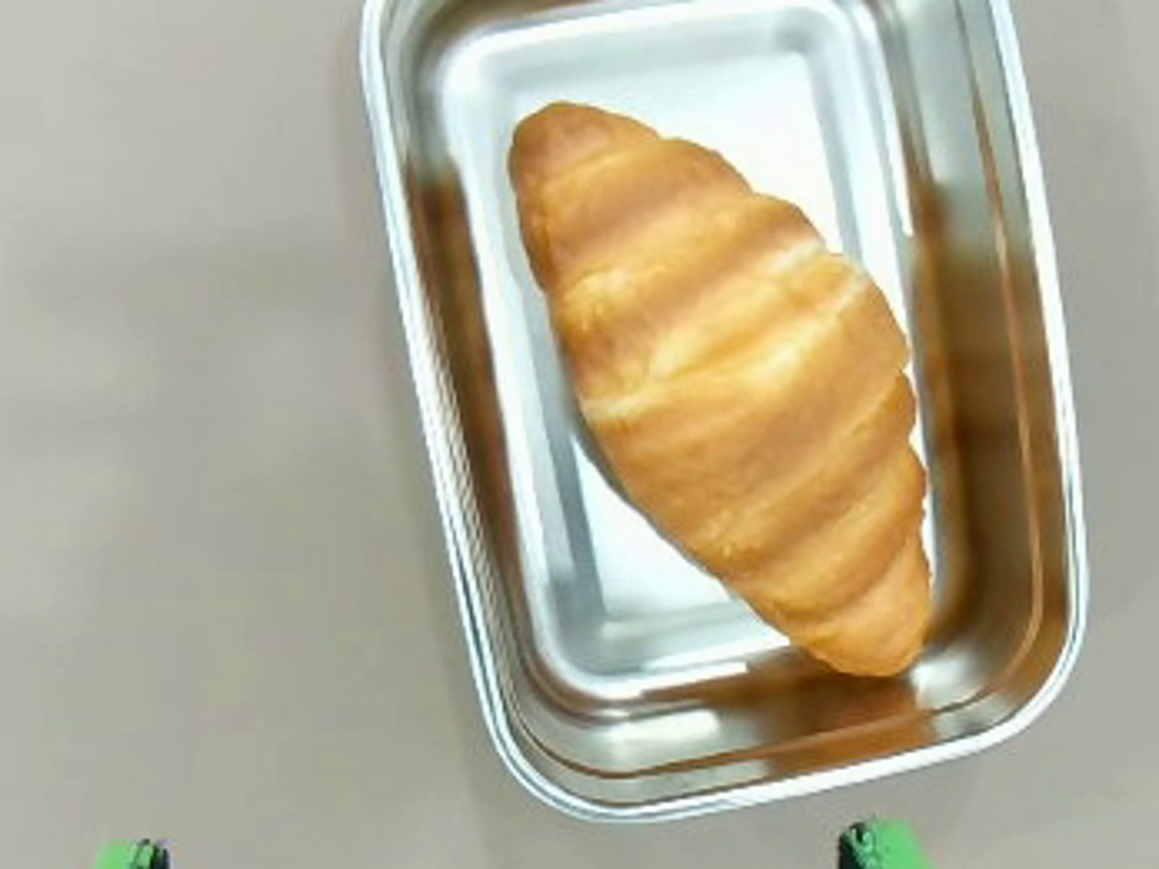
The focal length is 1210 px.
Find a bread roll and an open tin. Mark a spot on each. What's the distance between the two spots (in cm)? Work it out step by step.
Bread roll: at (721, 384), depth ≈ 25.0 cm
Open tin: at (1020, 184), depth ≈ 24.5 cm
Offset across the image ≈ 8.1 cm
Depth offset = 25.0 − 24.5 = 0.5 cm
Distance = √(offset across the image² + depth offset²) = √(8.1² + 0.5²) = 8.1 cm
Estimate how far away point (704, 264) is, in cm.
24.9
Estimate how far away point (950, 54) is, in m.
0.26
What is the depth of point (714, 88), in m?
0.27
